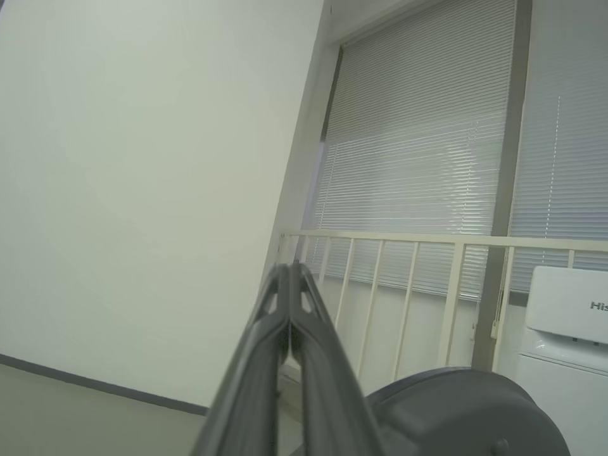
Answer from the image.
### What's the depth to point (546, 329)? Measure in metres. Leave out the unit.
0.415

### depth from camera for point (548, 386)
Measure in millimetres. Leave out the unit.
395

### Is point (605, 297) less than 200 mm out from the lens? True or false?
False.

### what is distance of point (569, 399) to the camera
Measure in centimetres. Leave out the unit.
37.9

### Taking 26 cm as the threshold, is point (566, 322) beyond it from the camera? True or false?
True.

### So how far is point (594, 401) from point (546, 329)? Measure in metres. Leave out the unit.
0.091

